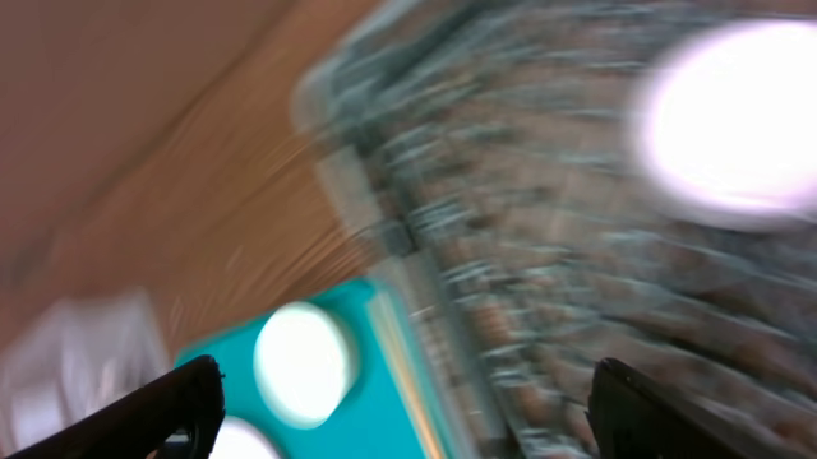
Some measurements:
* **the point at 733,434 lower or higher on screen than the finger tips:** lower
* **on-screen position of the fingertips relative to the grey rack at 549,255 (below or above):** below
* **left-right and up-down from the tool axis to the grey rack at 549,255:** right by 11.8 centimeters / down by 9.2 centimeters
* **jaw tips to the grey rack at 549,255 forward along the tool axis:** 23.1 centimeters
